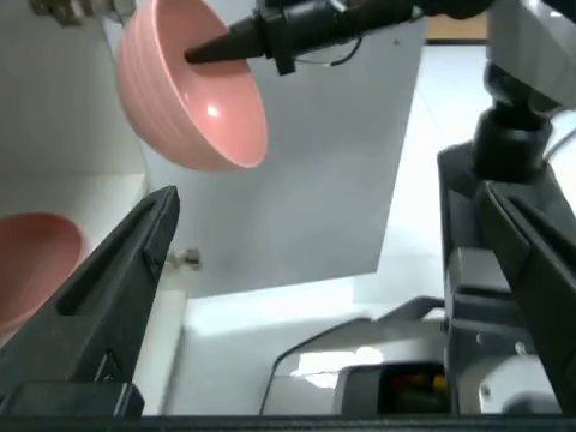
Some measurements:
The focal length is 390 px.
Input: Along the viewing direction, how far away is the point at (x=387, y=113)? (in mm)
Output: 548
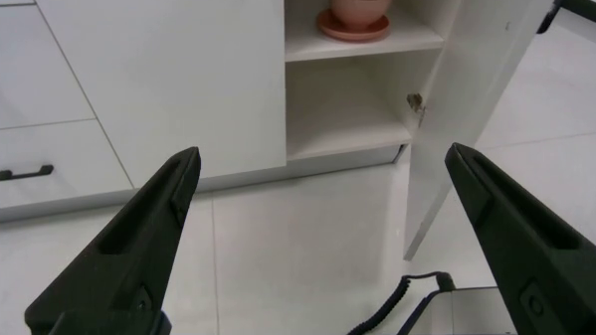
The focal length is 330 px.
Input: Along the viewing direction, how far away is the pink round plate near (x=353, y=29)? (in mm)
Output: 722
